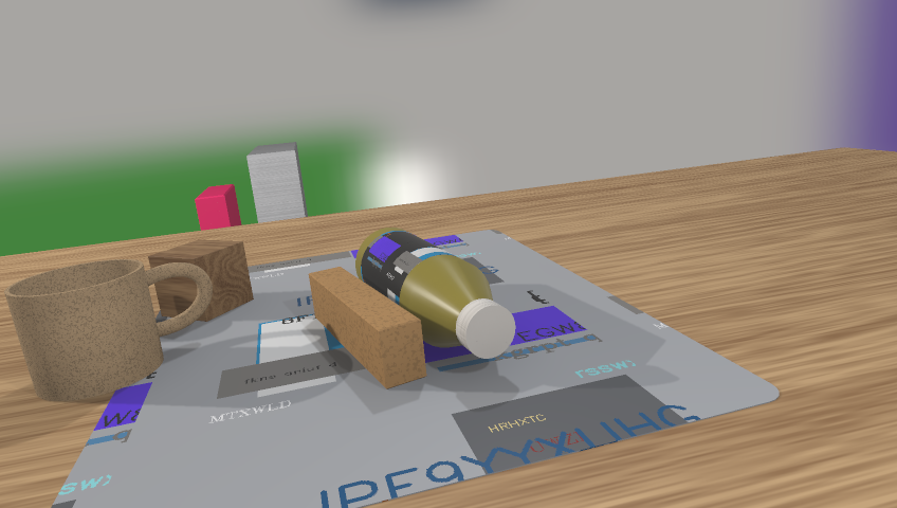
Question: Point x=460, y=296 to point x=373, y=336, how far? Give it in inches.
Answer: 2.1

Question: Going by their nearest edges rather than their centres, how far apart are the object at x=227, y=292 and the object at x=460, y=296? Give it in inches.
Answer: 3.9

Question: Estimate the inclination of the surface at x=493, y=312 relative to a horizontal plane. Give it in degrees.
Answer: 90

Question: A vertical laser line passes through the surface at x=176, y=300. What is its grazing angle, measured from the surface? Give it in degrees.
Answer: 0

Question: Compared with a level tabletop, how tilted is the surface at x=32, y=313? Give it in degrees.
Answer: 90

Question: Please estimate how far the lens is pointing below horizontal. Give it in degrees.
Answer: 15

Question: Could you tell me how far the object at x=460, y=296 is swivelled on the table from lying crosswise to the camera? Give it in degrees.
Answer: 66

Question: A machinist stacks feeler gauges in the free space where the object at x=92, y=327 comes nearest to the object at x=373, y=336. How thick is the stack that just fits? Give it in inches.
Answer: 2.6

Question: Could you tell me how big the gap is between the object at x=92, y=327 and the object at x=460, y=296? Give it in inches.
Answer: 4.1

